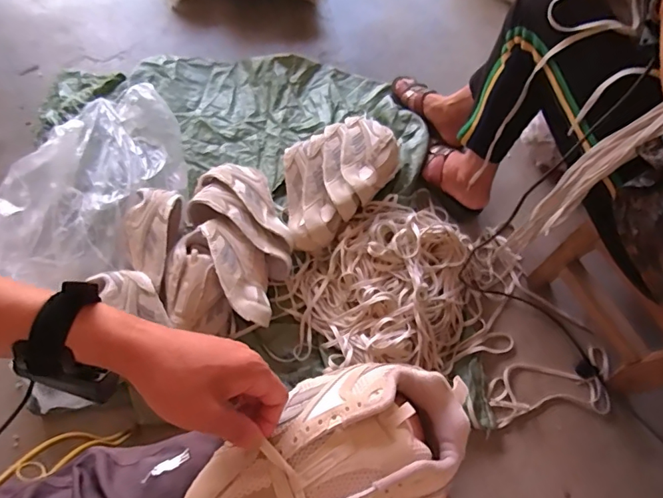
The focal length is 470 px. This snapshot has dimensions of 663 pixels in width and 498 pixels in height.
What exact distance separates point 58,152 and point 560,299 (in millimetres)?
1020

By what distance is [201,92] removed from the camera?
3.678 feet

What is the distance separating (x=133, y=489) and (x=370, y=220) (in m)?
0.64

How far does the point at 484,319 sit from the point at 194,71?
0.89 metres

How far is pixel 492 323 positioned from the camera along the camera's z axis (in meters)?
0.94

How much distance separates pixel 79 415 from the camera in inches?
31.88

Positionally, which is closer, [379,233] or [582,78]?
[582,78]

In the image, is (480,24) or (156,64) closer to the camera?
(156,64)

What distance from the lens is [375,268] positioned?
2.882 ft

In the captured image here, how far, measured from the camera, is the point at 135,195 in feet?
2.94

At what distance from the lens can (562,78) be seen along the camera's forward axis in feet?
2.03

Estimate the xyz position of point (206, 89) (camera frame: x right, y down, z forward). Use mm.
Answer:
(-301, -384, 1128)

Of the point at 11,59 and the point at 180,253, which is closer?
the point at 180,253

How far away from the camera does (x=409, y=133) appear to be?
104.3cm

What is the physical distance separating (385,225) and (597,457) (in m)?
0.56

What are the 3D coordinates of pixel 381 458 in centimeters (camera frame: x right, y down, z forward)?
(3.9, 16.1, 36.1)

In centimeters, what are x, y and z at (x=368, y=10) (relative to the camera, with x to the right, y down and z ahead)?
(9.8, -63.4, 124.3)

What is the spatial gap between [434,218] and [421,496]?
0.64m

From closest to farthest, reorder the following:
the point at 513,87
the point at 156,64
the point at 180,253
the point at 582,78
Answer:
the point at 582,78 < the point at 513,87 < the point at 180,253 < the point at 156,64

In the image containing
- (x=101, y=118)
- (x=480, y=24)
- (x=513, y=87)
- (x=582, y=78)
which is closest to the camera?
(x=582, y=78)

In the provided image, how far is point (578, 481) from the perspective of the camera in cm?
82.2

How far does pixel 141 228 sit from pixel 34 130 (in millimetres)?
429

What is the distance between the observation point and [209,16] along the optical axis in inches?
49.70
